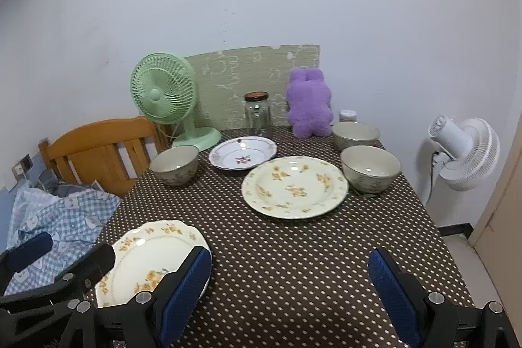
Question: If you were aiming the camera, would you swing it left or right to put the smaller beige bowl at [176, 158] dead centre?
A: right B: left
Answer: B: left

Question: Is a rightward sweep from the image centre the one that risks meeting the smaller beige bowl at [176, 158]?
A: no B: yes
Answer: A: no

